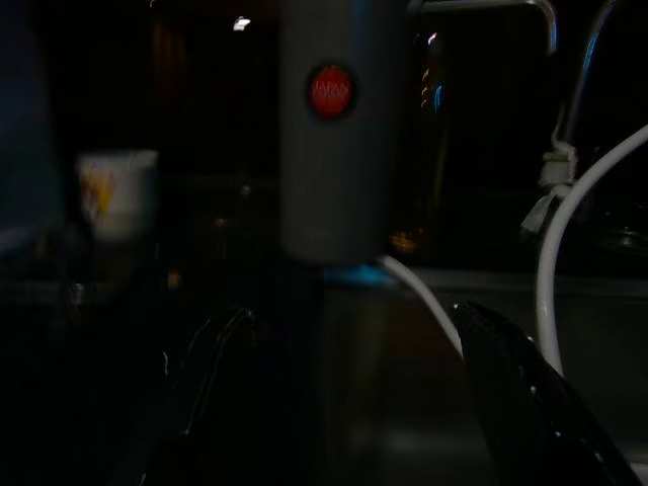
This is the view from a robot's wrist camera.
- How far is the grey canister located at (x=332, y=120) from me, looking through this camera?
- Roughly 0.383m.
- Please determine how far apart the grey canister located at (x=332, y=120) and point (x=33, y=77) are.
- Around 0.301m, point to point.
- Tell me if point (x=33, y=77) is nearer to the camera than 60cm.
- yes
